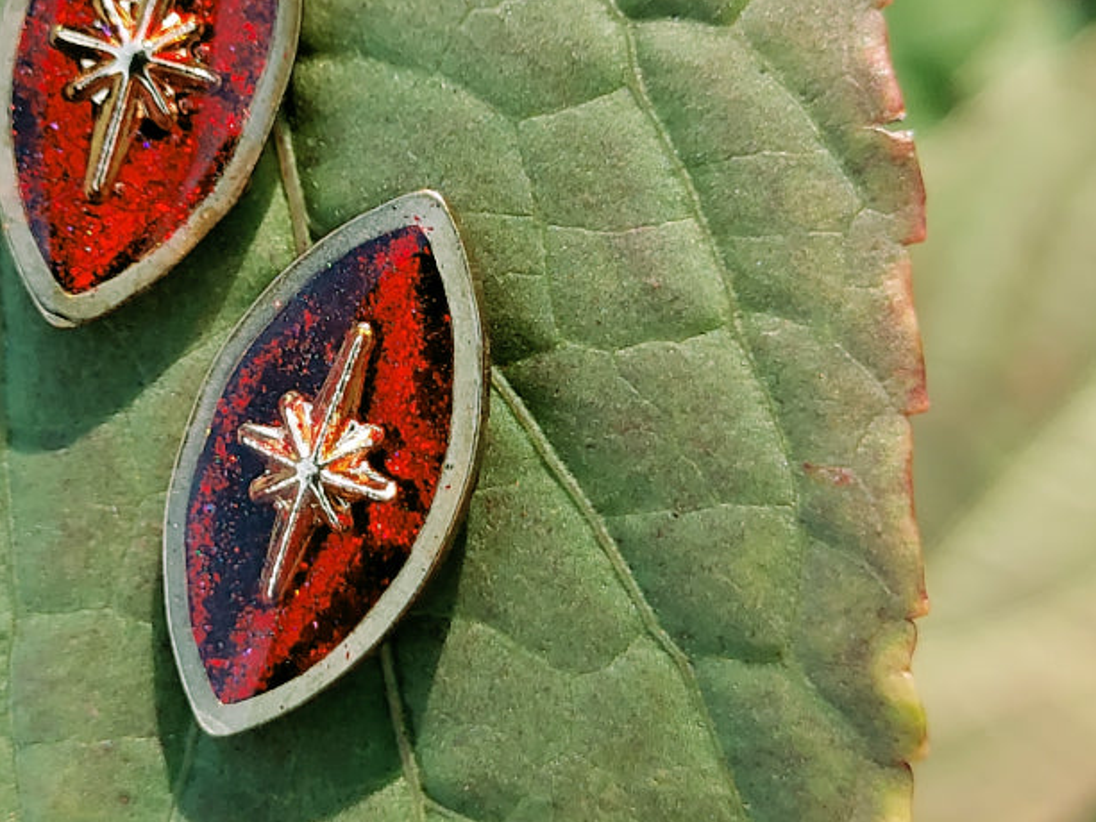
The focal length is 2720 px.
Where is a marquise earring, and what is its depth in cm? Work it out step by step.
Pixel: (326, 463)
Edge pixels: (217, 735), (431, 192)
Size in pixels = √((431 − 217)² + (735 − 192)²) = 584 px
Actual size ≈ 1.5 cm
Distance = focal length × actual size / size in pixels = 2720 × 1.5 / 584 = 7.0 cm
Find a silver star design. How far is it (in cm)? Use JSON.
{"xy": [317, 463], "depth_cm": 7.1}
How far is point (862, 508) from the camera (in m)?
0.062
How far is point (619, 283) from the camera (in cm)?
6.5
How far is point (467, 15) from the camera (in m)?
0.067
